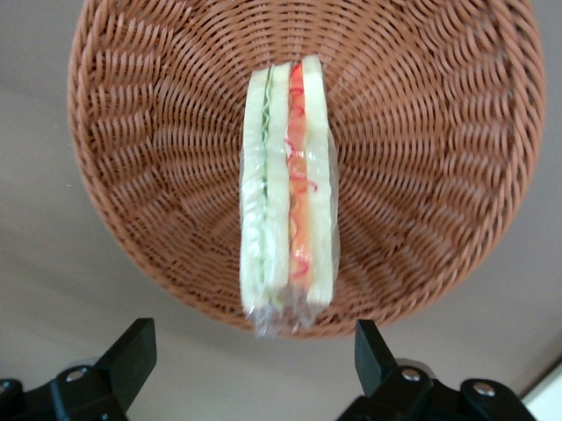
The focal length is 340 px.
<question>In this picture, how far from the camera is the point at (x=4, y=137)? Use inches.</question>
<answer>Roughly 11.3 inches from the viewpoint.</answer>
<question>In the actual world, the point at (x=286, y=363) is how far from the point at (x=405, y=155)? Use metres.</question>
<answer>It's about 0.242 metres.</answer>
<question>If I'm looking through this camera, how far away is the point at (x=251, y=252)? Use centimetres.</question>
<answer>It's roughly 17.7 centimetres from the lens.</answer>
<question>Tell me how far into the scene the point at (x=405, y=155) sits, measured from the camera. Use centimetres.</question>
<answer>24.4 centimetres or so.</answer>
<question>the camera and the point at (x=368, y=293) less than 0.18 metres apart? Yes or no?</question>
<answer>No.</answer>
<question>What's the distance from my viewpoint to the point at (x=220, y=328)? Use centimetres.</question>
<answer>That's 34.6 centimetres.</answer>
